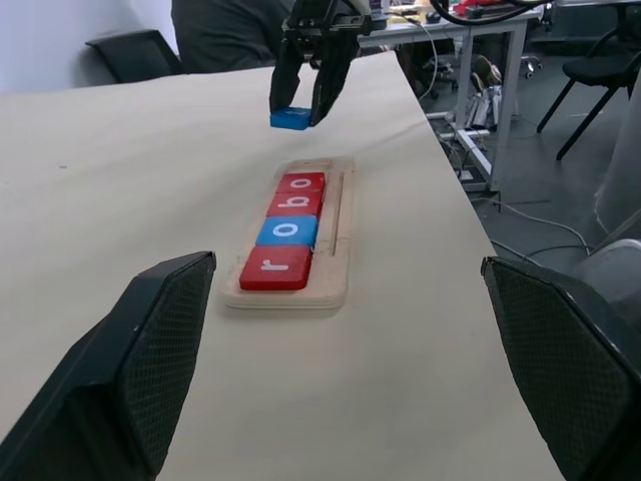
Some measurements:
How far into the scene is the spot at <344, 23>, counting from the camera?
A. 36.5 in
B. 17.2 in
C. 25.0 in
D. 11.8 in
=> D
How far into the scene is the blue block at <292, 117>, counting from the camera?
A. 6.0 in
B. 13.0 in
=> B
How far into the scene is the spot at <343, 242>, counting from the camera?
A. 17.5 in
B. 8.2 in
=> B
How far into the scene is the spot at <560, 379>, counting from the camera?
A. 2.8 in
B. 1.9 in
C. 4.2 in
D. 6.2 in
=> A
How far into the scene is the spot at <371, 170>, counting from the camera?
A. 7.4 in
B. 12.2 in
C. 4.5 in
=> B
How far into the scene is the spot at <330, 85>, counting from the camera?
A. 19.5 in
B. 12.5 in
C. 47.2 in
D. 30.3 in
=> B
